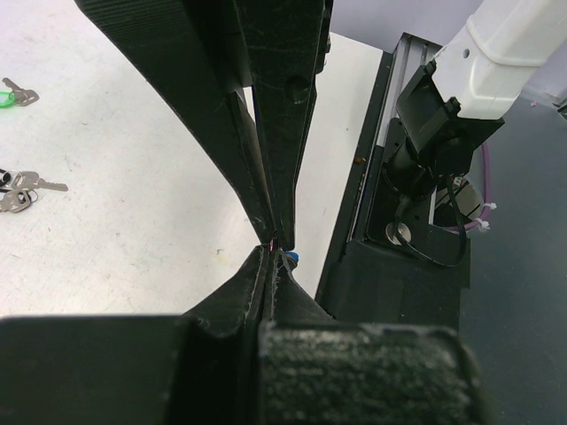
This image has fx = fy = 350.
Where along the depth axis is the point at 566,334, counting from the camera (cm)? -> ~37.4 centimeters
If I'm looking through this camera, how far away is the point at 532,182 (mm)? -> ~473 millimeters
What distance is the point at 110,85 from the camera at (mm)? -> ~435 millimeters
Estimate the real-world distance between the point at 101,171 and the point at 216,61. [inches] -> ~13.0 inches
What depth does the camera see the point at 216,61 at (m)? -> ~0.098 meters
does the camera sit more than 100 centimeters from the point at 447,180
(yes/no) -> no
